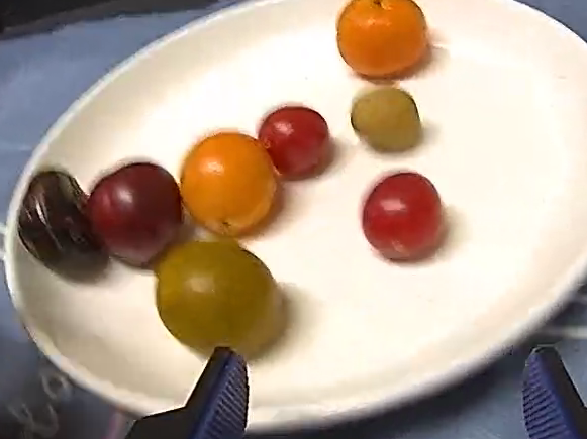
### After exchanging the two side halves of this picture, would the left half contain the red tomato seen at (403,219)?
Yes.

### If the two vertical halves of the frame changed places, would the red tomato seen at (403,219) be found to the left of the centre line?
Yes.

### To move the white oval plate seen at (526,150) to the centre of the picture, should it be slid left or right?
Left.

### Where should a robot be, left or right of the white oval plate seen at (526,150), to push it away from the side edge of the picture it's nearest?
Right.

